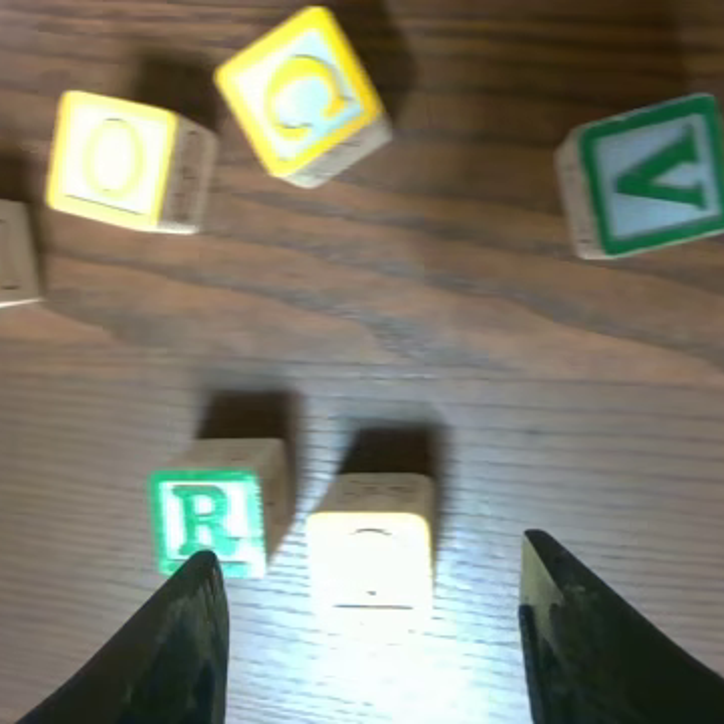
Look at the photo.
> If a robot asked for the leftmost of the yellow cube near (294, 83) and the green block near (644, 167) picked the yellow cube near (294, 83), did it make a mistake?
No
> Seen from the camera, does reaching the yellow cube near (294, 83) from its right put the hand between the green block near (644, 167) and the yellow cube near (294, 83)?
Yes
